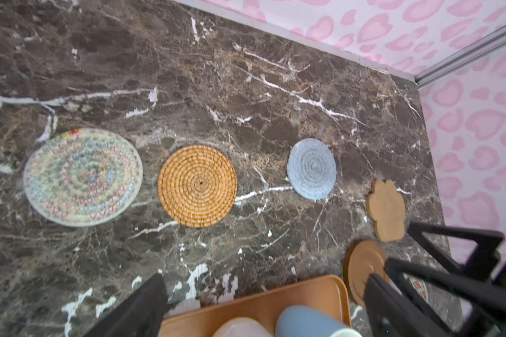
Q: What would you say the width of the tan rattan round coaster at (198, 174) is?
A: About 10.4 cm.
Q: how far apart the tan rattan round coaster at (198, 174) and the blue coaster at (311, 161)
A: About 19.8 cm.
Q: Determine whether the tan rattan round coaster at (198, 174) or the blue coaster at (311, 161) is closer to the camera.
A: The tan rattan round coaster.
